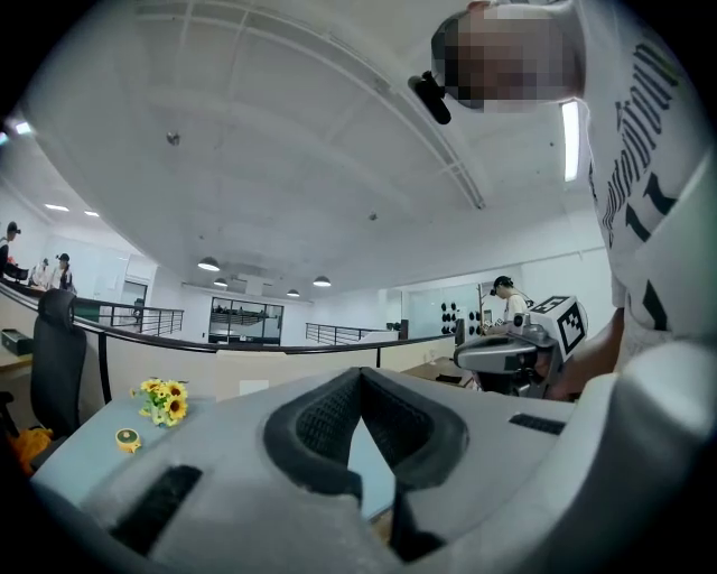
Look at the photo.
- Now determine: the spot at pixel (239, 369) or the spot at pixel (251, 186), which is farther from the camera?
[a] the spot at pixel (251, 186) [b] the spot at pixel (239, 369)
- a
- Work out how far the spot at pixel (380, 144) is from the camera's viewpoint.
[a] 5.36 meters [b] 1.22 meters [c] 3.27 meters [d] 2.00 meters
- d
- Judging from the image, how far is the spot at pixel (220, 323) from the spot at pixel (239, 369)?
[a] 1.72 meters [b] 0.81 meters [c] 7.75 meters [d] 3.65 meters
- c
